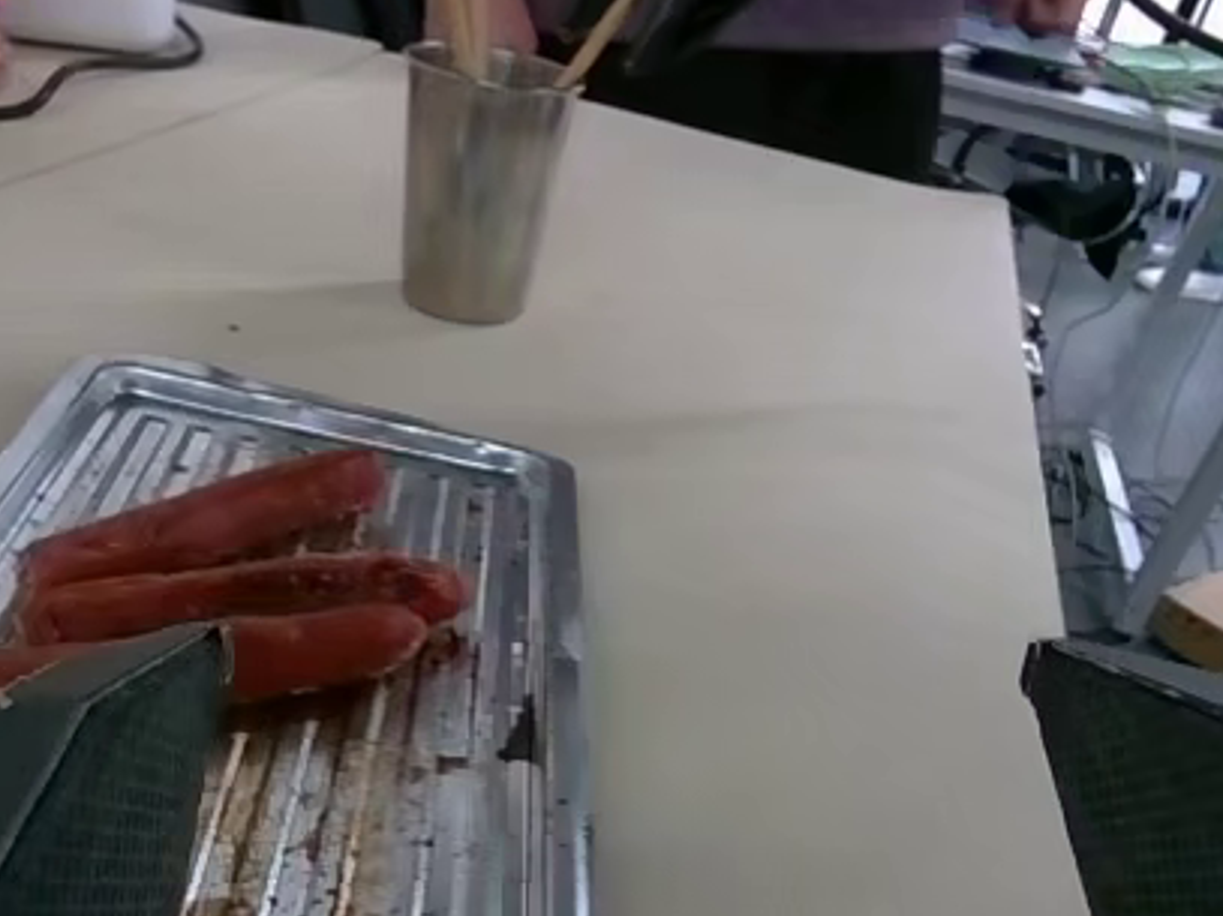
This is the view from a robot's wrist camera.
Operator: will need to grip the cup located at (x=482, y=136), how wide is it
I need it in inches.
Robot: ~2.0 in
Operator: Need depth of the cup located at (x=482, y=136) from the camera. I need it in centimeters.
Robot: ~39.3 cm
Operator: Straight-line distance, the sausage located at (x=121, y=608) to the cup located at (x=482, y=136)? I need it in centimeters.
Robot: ~23.4 cm
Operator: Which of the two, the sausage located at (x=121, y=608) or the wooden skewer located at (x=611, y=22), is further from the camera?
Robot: The wooden skewer
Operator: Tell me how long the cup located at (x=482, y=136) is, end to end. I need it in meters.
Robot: ~0.095 m
